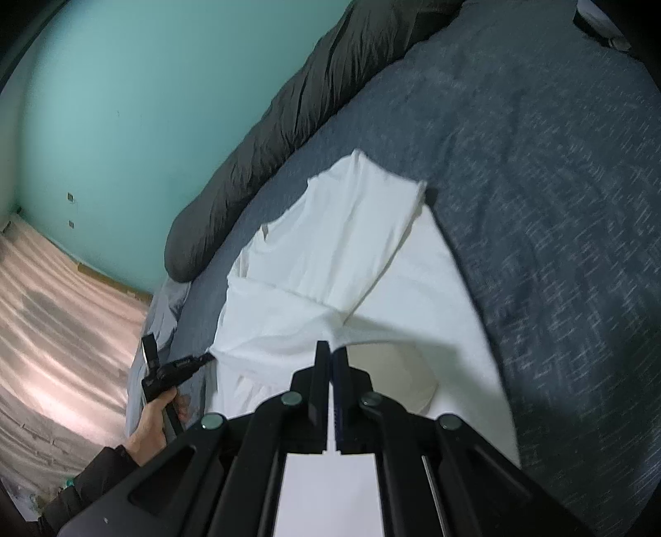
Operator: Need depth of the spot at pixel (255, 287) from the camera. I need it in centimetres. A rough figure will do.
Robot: 43 centimetres
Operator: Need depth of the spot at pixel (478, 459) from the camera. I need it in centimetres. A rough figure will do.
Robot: 5 centimetres
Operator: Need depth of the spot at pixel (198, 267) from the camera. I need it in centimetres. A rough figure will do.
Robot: 105 centimetres
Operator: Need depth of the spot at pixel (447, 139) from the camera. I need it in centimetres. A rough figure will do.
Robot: 24 centimetres
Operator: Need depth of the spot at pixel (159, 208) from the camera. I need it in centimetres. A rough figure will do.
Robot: 116 centimetres
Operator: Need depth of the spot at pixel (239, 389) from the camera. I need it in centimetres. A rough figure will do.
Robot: 33 centimetres
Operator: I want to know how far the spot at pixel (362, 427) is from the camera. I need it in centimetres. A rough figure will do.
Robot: 7 centimetres
